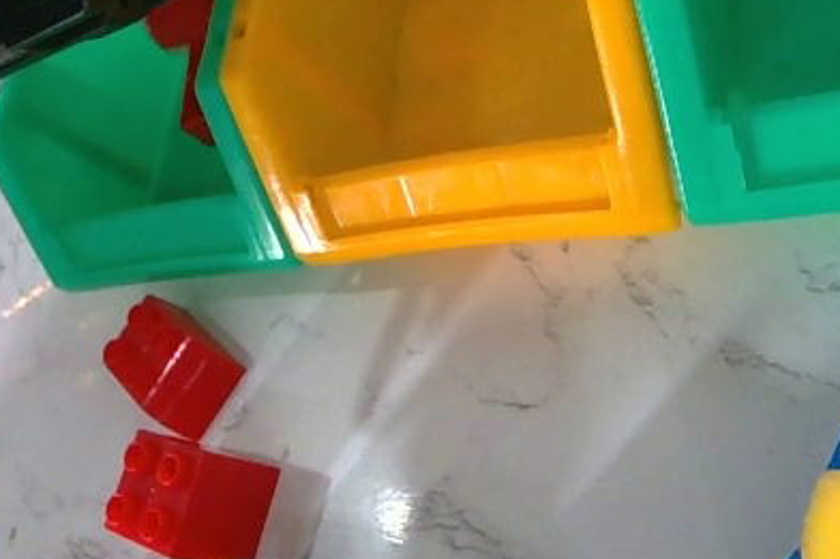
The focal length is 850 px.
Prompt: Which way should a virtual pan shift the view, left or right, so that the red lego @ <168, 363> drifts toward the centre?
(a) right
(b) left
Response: (b) left

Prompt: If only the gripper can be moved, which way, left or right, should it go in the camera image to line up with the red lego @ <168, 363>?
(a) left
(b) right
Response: (a) left

